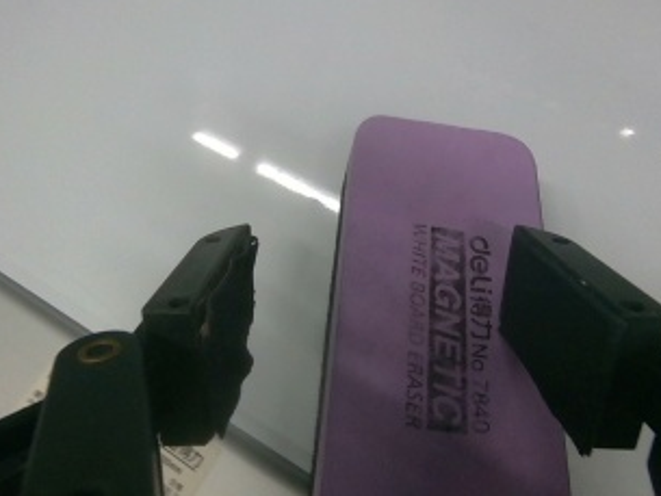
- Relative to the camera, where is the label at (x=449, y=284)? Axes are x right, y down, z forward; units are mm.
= (29, 12, 115)
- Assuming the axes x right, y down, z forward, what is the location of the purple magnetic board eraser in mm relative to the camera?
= (23, 41, 101)
